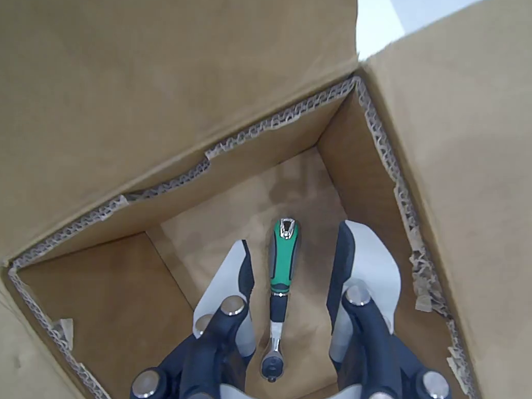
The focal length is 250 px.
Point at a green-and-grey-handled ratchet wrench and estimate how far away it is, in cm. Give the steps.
Location: (283, 248)
Edges: (267, 380), (287, 217)
Size in the image = √((287 − 267)² + (380 − 217)²) = 164 px
True size ≈ 19.3 cm
Depth = focal length × true size ÷ size in the image = 250 × 19.3 ÷ 164 = 29.4 cm
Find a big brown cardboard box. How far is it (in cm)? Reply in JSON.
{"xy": [162, 109], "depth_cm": 10.4}
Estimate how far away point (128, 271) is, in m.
0.230
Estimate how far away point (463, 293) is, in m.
0.140
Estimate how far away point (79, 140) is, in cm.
10.4
